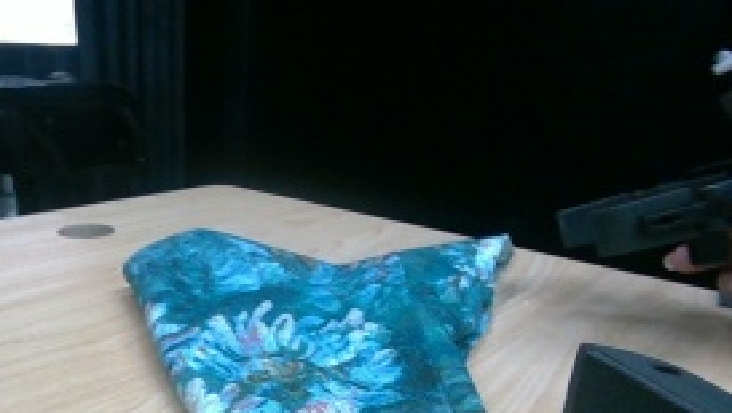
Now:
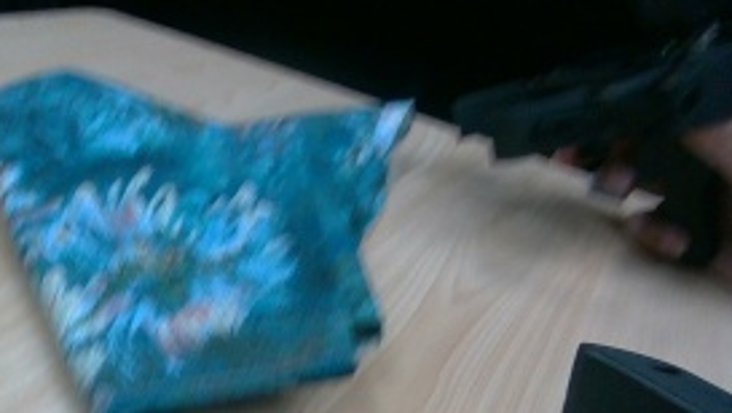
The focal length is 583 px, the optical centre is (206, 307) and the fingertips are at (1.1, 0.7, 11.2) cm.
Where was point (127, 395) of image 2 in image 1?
out of view
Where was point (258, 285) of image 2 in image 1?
[370, 385]
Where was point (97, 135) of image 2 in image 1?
[227, 276]
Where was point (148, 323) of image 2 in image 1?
out of view
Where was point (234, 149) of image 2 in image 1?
[344, 281]
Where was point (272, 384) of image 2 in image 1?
out of view
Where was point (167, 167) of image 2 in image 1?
[286, 298]
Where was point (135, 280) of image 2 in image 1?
[263, 383]
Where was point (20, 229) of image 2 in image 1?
[166, 350]
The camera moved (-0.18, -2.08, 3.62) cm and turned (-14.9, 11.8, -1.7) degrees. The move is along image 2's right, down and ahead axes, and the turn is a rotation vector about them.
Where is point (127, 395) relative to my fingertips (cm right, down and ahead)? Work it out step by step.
Same point in image 1: out of view, so can't triangulate
Estimated depth ≈ 15.1 cm
Right of the camera = (x - centre x) × depth / focal length = (127 - 206) × 15.1 / 583 = -2.0 cm
Down from the camera = (y - centre y) × depth / focal length = (395 - 307) × 15.1 / 583 = 2.3 cm
From the fingertips = (right, down, depth) - fingertips = (-2.0, 2.3, 15.1) - (1.1, 0.7, 11.2) = (-3.1, 1.6, 3.9) cm
Between the fingers? no
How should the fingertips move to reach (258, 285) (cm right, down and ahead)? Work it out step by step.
Same point in image 1: (370, 385)
Lens distortion: small
With the camera's turn undone = (370, 385) rotated by (14.9, -11.8, 1.7) degrees = (245, 235)
Shift in y = 235 - 285 = -50 px
Pixels from centre = 235 - 307 = -72 px
Depth = (focal length × move down - pixels from centre × move ahead) / shift = (583 × (-2.08) - (-72) × 3.62) / (-50) = (-1212.64 - (-260.64)) / (-50) = -952 / (-50) = 19.0 cm
Right of the camera = (x - centre x) × depth / focal length = (258 - 206) × 19.0 / 583 = 1.7 cm
Down from the camera = (y - centre y) × depth / focal length = (285 - 307) × 19.0 / 583 = -0.7 cm
From the fingertips = (right, down, depth) - fingertips = (1.7, -0.7, 19.0) - (1.1, 0.7, 11.2) = (0.6, -1.4, 7.8) cm
Between the fingers? no
